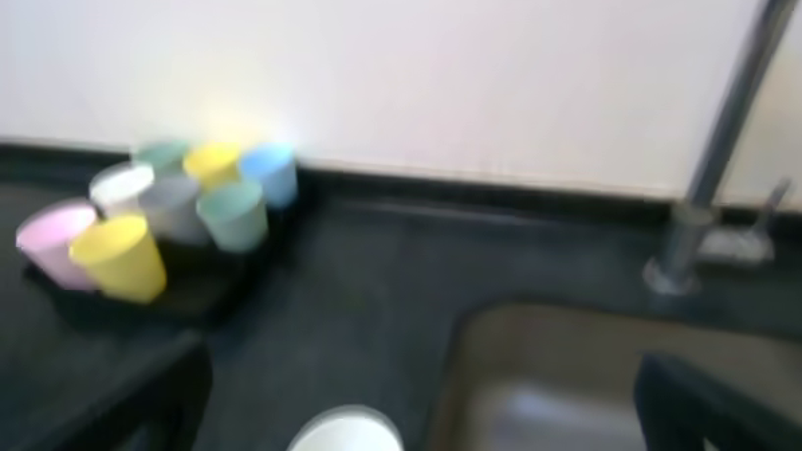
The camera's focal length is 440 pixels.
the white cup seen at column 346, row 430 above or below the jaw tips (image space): below
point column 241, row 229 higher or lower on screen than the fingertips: higher
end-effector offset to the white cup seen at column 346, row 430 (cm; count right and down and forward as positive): (-5.7, +19.4, +11.6)
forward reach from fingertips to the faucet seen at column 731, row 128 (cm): 30.0
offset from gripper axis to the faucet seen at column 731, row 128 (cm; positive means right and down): (+25.8, +4.0)
